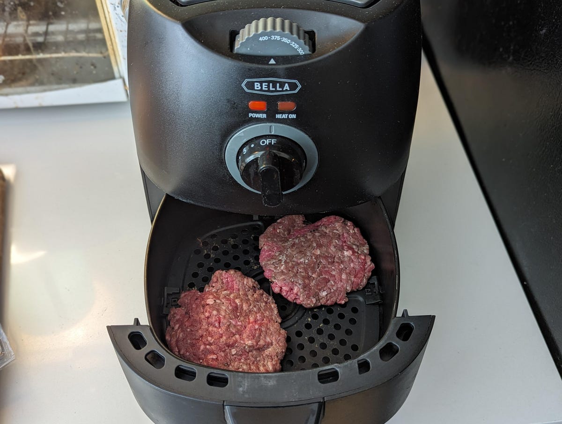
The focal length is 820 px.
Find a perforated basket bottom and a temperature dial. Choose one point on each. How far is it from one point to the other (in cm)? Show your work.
Perforated basket bottom: at (296, 319), depth ≈ 65.6 cm
Temperature dial: at (272, 39), depth ≈ 52.5 cm
Gap across the image ≈ 19.7 cm
Depth gap = 65.6 - 52.5 = 13.1 cm
Distance = sqrt(gap across the image^2 + depth gap^2) = sqrt(19.7^2 + 13.1^2) = 23.7 cm
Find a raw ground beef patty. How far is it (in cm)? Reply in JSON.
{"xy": [227, 326], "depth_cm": 63.8}
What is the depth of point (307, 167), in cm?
56.8
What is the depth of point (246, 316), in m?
0.642
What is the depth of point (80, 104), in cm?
86.7
